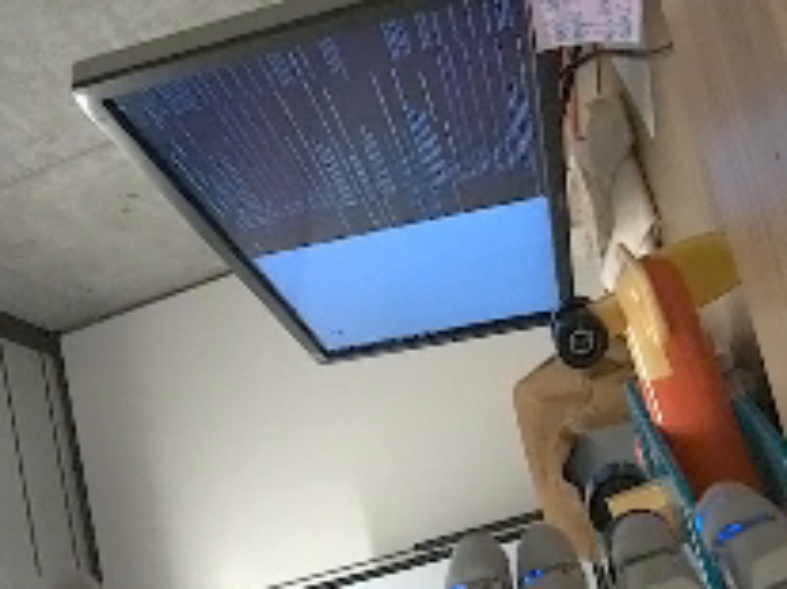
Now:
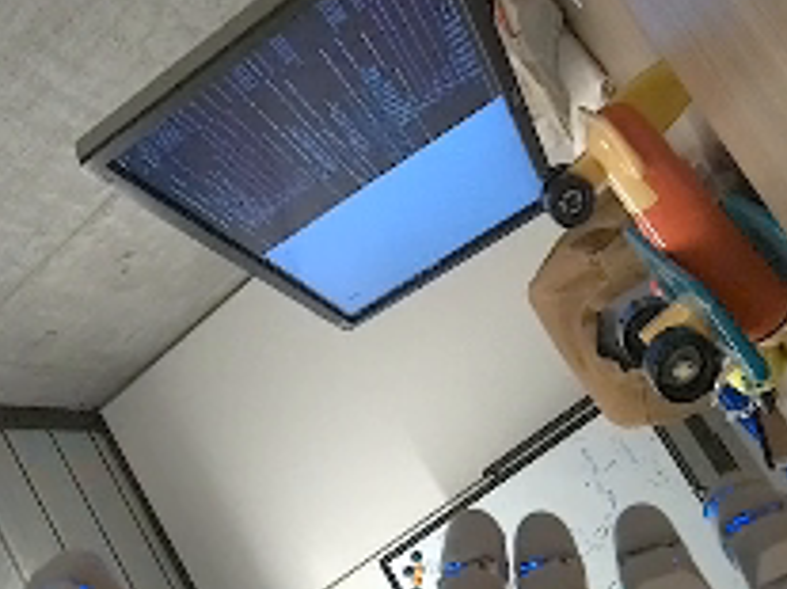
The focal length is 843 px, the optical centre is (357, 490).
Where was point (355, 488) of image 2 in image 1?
[290, 510]
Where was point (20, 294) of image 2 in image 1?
[9, 192]
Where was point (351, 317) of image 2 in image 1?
[329, 352]
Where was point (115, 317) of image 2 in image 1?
[103, 251]
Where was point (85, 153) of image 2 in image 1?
[82, 79]
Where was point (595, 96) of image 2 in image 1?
[639, 237]
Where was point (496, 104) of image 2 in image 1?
[537, 202]
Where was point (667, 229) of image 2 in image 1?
[670, 408]
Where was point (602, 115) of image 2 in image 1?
[641, 264]
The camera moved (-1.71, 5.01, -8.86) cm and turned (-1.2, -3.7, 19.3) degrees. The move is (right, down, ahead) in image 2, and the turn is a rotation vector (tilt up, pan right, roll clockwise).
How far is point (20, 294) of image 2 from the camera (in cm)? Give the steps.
Match in image 1: (9, 192)
Lens distortion: small, but non-square pixels can throw off triangulation
Estimated depth ≈ 200.8 cm
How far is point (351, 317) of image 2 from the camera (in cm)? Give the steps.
Match in image 1: (329, 352)
Lens distortion: small, but non-square pixels can throw off triangulation
Estimated depth ≈ 130.4 cm
